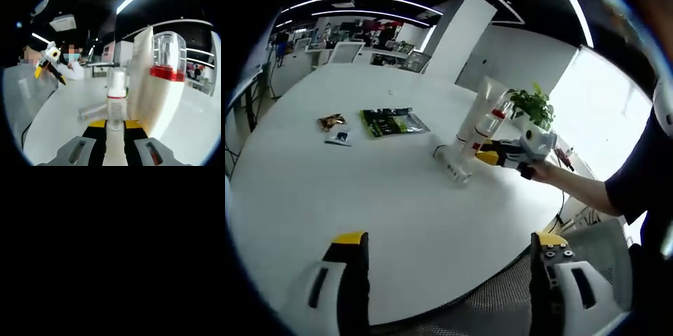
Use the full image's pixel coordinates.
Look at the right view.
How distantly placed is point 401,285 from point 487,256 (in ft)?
0.434

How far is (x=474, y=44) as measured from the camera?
217.2 centimetres

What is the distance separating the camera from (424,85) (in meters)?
0.696

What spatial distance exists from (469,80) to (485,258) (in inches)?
150.67

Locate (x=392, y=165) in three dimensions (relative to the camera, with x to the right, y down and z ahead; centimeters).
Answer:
(-10.2, -0.6, 24.0)

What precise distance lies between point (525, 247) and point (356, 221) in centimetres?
28.7

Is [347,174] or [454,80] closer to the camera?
[347,174]

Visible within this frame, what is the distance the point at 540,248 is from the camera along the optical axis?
74mm

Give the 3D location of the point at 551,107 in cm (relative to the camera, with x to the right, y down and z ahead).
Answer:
(78.3, -47.7, 89.4)

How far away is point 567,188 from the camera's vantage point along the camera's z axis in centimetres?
30.2

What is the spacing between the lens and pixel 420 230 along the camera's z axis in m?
0.182

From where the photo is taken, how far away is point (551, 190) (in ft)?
1.537

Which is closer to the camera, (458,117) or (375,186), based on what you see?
(375,186)

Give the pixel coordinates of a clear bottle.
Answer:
(452, 167)

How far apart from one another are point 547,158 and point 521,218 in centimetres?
68.1

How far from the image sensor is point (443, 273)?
151mm

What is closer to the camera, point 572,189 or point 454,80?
point 572,189

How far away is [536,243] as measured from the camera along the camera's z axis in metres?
0.086
